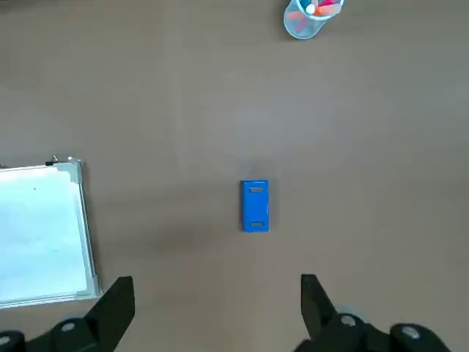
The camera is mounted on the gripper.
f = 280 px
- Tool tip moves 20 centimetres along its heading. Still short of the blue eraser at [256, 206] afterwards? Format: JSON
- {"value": true}
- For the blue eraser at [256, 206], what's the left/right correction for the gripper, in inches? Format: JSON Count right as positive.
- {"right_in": 2.0}
